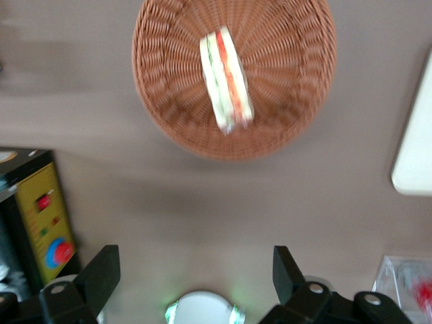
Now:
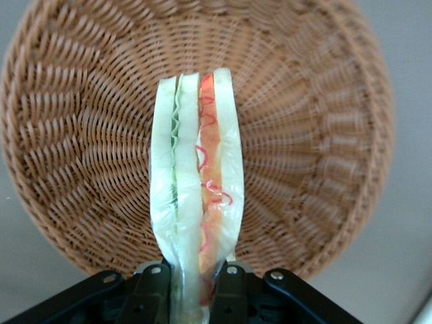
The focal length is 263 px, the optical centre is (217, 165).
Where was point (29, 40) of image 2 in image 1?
[142, 27]
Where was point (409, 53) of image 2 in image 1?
out of view
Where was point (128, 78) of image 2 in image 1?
[186, 36]
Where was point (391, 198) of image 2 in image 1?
[357, 68]
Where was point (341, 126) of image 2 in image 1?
[307, 27]
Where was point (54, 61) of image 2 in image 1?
[151, 36]
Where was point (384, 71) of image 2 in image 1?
out of view
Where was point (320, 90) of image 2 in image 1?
[291, 11]
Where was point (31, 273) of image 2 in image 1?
[153, 171]
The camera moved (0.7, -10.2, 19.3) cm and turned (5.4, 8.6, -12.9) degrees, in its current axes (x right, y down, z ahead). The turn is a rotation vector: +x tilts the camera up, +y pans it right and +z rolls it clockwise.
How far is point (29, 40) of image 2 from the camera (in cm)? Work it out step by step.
In image 1: (142, 27)
Lens distortion: small
With the camera's turn undone = (142, 27) rotated by (-5.4, -8.6, 12.9) degrees = (133, 34)
Disparity in x = 133 - 29 = 104 px
Pixels from centre = 133 - 217 = -84 px
Depth = (focal length · move right - pixels from centre · move ahead) / disparity = (263 · 0.7 - (-84) · 19.3) / 104 = (184.1 - (-1621.2)) / 104 = 1805.3 / 104 = 17.4 cm
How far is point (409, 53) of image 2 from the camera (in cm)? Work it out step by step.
In image 1: out of view, so can't triangulate
Estimated depth ≈ 22.0 cm
